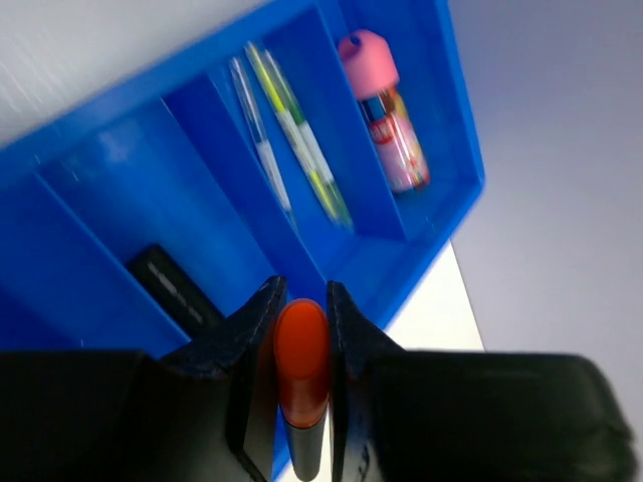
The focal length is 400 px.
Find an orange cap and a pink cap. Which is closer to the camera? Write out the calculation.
Orange cap: pixel (302, 333), depth ≈ 9.3 cm
Pink cap: pixel (365, 52), depth ≈ 27.5 cm
Compare the depths: 9.3 < 27.5
Answer: orange cap
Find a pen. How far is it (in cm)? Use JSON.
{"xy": [239, 77], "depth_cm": 24.7}
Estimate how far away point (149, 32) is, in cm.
21.4
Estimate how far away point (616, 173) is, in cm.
30.5
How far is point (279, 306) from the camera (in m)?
0.115
